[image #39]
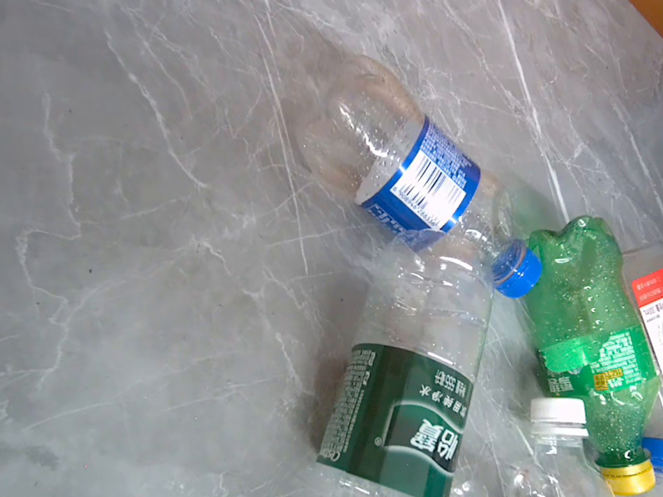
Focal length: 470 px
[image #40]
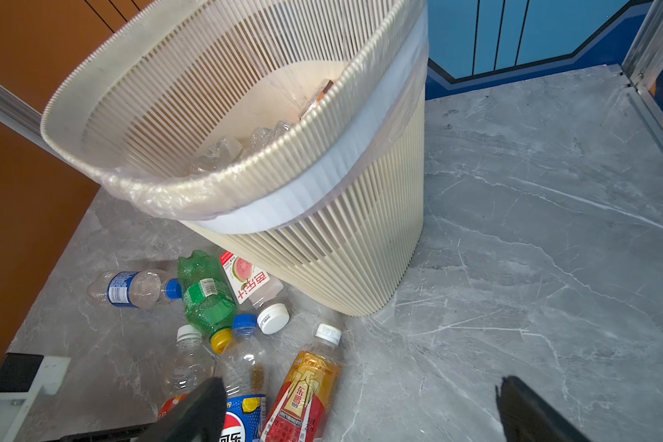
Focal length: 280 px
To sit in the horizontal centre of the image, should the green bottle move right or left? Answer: Right.
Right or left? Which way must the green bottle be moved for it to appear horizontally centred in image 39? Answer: Left.
